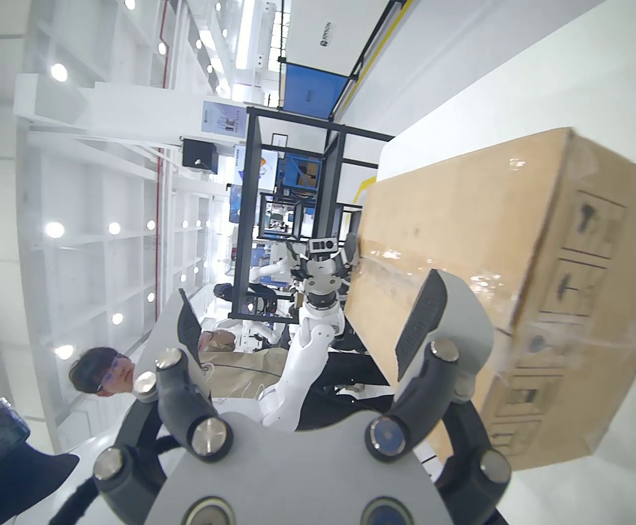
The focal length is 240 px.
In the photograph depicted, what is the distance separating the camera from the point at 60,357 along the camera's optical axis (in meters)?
3.156

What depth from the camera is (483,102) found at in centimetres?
36.6

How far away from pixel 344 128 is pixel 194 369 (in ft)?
3.256

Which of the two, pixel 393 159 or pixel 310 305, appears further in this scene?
pixel 393 159

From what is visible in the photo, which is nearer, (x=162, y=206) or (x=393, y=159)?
(x=393, y=159)

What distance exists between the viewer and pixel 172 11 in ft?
12.124

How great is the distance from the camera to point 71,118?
2519mm

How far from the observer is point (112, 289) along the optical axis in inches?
159.17

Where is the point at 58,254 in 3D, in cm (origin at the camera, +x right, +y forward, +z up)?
(-343.7, 308.1, 13.2)

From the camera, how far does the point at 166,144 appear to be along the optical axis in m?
3.372

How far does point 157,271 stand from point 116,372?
452.4cm

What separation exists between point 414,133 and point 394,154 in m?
0.101

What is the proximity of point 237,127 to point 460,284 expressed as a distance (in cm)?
395.9

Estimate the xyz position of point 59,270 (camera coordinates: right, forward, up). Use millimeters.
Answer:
(-3459, 3113, -79)

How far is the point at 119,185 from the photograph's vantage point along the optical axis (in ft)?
13.068

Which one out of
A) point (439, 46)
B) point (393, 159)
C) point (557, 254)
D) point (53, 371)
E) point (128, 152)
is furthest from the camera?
point (128, 152)

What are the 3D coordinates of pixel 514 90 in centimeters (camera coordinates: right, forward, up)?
(28.9, 30.8, 24.7)

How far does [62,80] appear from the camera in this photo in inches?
95.45

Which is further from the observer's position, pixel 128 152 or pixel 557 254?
pixel 128 152

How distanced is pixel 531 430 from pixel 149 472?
0.241m

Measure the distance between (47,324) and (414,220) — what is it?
462.9cm

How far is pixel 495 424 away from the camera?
15.8 cm

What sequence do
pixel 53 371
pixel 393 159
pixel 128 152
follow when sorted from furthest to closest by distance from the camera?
pixel 128 152
pixel 53 371
pixel 393 159
